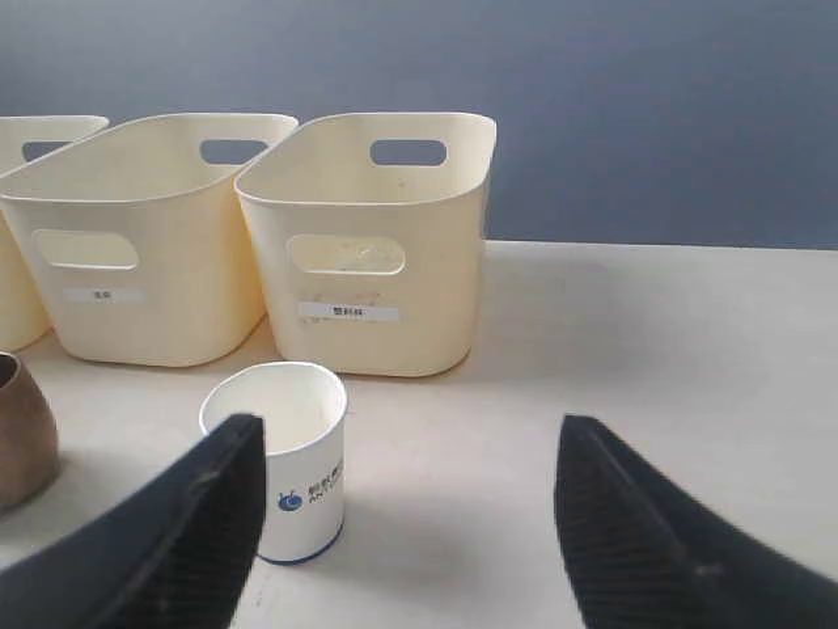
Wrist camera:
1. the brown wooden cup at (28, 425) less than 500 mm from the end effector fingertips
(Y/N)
Y
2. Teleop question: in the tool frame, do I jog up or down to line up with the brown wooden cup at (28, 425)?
down
